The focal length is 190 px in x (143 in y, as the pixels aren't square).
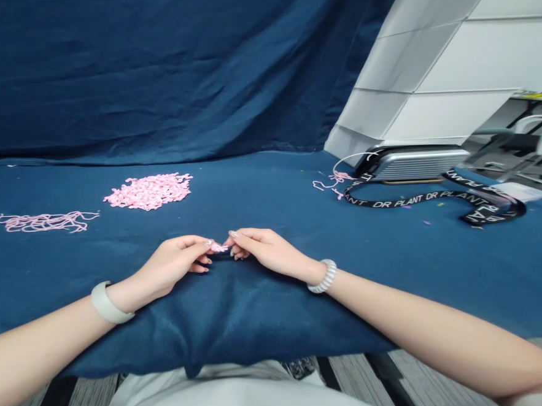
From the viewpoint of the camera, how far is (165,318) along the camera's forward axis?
0.21m

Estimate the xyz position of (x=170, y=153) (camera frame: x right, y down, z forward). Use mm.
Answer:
(-321, -216, 569)

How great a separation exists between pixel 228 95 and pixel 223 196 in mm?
379

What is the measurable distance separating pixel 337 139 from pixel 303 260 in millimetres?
634

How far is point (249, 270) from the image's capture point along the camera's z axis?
29.6cm

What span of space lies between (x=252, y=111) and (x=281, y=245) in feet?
1.70

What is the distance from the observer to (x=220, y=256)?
1.024ft

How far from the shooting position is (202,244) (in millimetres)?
253

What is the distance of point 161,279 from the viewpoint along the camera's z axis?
0.664 ft

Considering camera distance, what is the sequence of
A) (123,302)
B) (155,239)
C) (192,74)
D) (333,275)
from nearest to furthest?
(123,302) < (333,275) < (155,239) < (192,74)

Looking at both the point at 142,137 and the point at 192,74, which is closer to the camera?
the point at 192,74

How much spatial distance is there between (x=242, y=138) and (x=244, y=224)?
1.347ft

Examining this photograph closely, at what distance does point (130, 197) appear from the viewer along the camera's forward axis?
38.5 centimetres

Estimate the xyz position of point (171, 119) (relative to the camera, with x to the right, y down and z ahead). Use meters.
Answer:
(-0.289, -0.334, 0.512)

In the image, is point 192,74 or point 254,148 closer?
point 192,74

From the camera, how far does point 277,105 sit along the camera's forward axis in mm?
592

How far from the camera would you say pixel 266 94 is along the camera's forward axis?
53.3 cm

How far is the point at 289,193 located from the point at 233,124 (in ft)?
1.06

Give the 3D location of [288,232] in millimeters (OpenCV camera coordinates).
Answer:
(31, 75, 396)

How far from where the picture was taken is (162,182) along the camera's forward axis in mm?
445

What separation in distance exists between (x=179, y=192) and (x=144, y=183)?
10.2 centimetres

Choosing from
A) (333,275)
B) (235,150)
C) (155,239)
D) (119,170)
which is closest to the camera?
(333,275)
